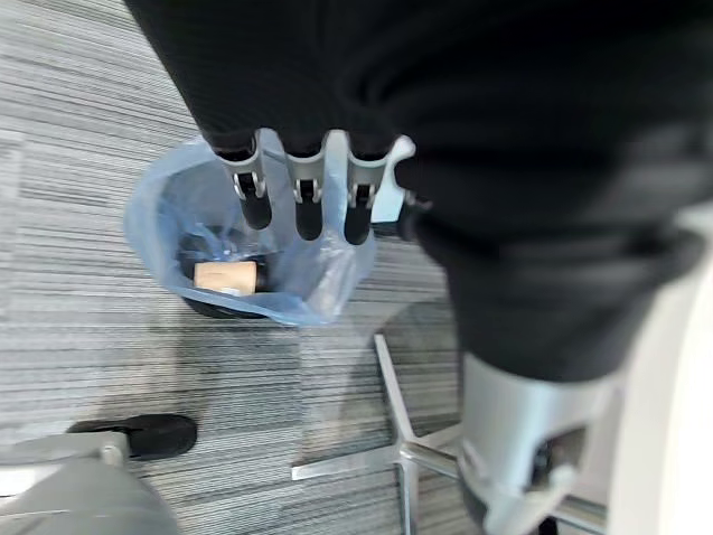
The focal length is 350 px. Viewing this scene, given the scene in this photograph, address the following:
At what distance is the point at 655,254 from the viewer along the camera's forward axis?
5.1 centimetres

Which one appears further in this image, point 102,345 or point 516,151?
point 102,345

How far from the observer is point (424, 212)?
0.070 metres

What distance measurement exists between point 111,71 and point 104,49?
0.039 m

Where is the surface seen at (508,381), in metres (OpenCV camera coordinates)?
(0.027, 0.020, 0.061)

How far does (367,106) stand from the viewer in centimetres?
7.7

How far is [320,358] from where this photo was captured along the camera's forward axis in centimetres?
65.3

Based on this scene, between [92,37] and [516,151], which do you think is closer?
[516,151]

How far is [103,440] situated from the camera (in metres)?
0.408

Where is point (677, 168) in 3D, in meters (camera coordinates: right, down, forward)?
(0.044, -0.014, 0.048)

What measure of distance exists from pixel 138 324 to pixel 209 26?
1.922ft

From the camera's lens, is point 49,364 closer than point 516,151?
No

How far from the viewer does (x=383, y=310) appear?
2.389 feet

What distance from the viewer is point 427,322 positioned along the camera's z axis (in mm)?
777

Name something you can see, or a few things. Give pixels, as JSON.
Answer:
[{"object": "bin", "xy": [167, 212]}]

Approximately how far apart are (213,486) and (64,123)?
0.612 metres

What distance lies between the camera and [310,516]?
59.5cm

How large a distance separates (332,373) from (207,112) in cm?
61.5
